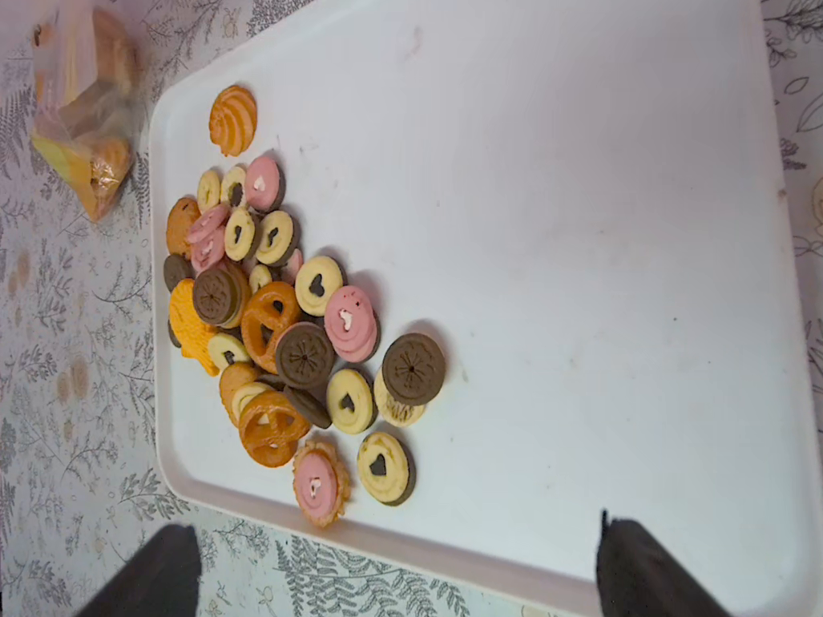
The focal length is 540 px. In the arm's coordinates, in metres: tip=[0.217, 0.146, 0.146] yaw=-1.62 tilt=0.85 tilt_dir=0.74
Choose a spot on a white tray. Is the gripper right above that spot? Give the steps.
White tray: at (514, 102)
Going straight down, the gripper lands at: (628, 427)
Gap right in the picture ≈ -0.042 m
Gap up in the picture ≈ 0.123 m
Picture right, in the arm's axes = (cos(yaw), sin(yaw)) = (cos(-1.62), sin(-1.62)) = (-0.049, -0.999)
Picture up, in the arm's axes = (-sin(yaw), cos(yaw)) = (0.999, -0.049)
Move = gap right · picture right + gap up · picture up = -0.042 · (-0.049, -0.999) + 0.123 · (0.999, -0.049) = (0.125, 0.036) m
Target = tip + move = (0.217, 0.146) + (0.125, 0.036) = (0.342, 0.182) m
Length of the move = √(0.125² + 0.036²) = 0.130 m
Lined up (within 0.02 m)? 0.130 ≥ 0.02, so no
